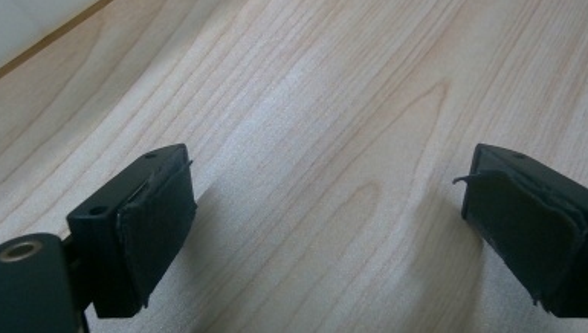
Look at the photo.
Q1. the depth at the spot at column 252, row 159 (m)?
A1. Around 0.109 meters.

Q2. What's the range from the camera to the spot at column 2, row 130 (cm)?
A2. Maybe 11.6 centimeters.

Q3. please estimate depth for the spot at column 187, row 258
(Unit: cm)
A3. Roughly 9.6 centimeters from the viewpoint.

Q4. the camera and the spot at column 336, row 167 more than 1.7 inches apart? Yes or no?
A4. yes

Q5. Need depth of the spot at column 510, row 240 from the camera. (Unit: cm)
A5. I'd estimate 7.3 centimeters.

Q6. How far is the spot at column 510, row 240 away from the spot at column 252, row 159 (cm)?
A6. About 7.4 centimeters, straight-line.

